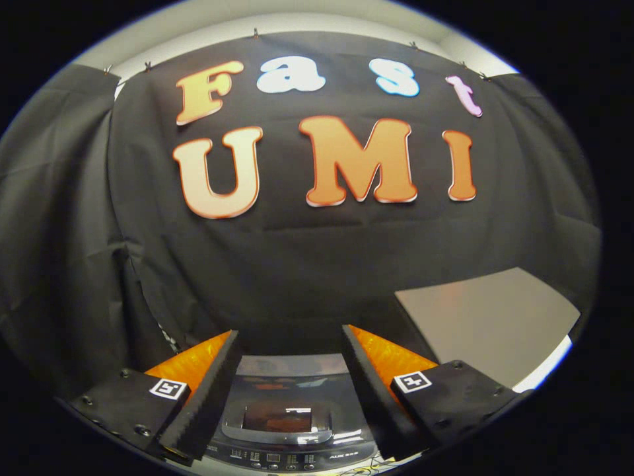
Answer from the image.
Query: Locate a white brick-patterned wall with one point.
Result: no white brick-patterned wall in view
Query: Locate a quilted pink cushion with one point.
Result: not in the image
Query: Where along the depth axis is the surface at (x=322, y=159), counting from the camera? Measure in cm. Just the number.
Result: 60.3
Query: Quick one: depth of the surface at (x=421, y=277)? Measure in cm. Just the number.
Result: 74.0
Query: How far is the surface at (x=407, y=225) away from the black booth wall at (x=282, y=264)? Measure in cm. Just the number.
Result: 45.2
